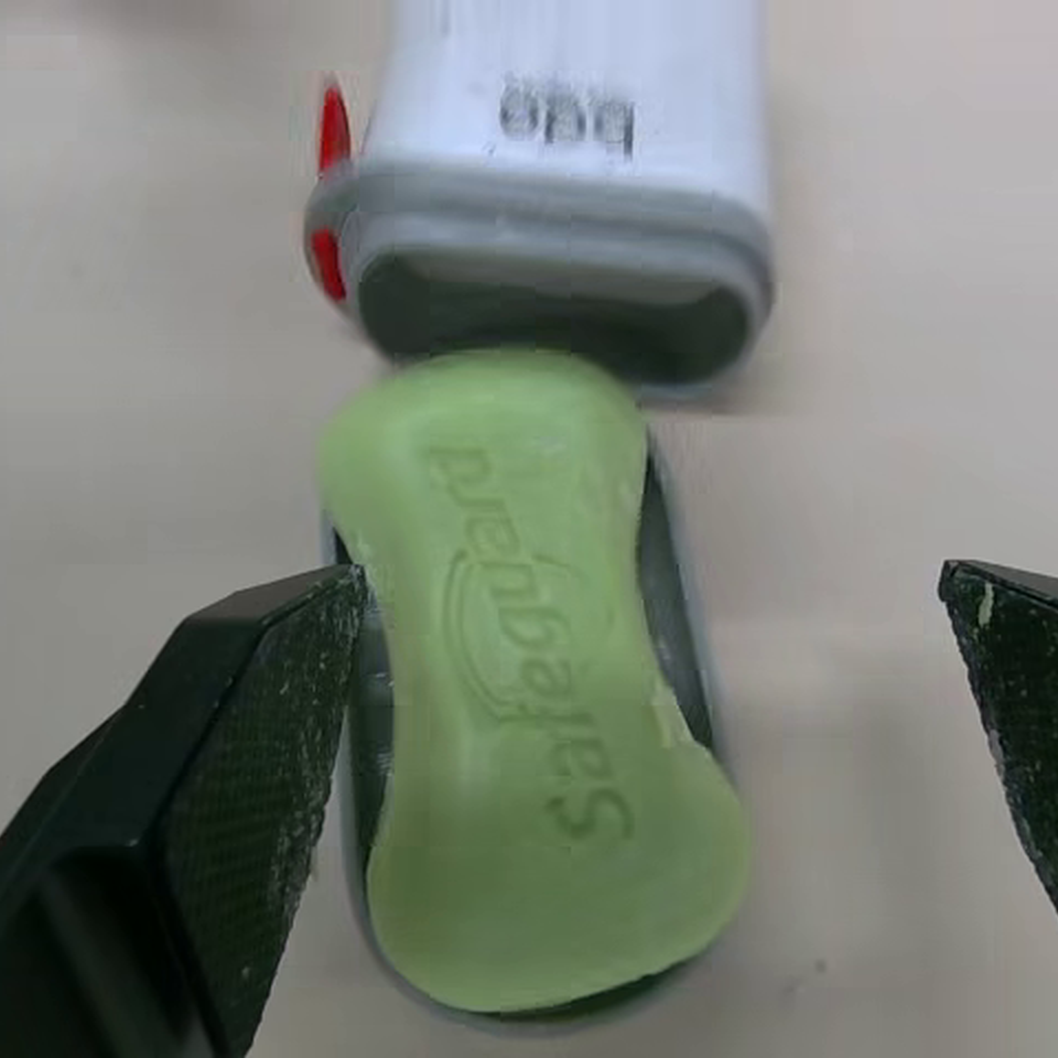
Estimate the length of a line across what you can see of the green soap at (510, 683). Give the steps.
Real size ≈ 8.5 cm
Endpoints: (428, 362), (589, 994)
Size in pixels = √((589 − 428)² + (994 − 362)²) = 652 px
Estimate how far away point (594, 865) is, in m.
0.10
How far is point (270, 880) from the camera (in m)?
0.07
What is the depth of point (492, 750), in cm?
10.1
